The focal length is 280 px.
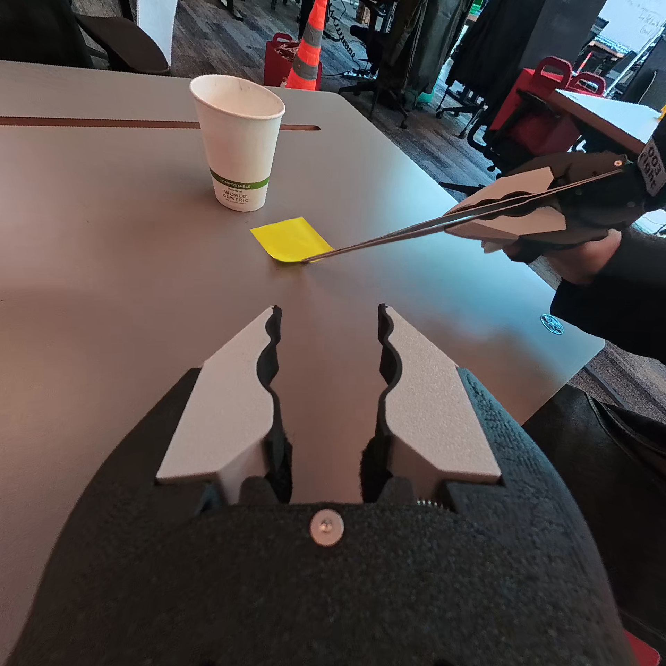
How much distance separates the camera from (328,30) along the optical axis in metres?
3.72

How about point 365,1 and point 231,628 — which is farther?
point 365,1

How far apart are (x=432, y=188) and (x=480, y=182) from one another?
2.31 metres

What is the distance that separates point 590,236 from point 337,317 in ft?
0.79

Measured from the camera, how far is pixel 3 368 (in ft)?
0.65

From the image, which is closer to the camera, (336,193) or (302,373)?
(302,373)

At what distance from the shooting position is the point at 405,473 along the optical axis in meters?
0.07

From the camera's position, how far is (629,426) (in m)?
0.32

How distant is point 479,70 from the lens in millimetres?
2417

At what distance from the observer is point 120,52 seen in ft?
1.58

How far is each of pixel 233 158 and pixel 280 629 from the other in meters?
0.35

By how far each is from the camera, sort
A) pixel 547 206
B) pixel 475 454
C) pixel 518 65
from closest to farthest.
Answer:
pixel 475 454
pixel 547 206
pixel 518 65

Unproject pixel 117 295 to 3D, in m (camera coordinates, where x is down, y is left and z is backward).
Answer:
(-0.034, 0.194, -0.251)

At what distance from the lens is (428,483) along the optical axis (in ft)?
0.21

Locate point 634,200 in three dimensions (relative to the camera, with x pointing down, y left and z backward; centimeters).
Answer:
(-11.6, -26.3, -24.4)

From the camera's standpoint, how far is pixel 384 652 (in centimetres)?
3.7

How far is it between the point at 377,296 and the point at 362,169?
0.29m
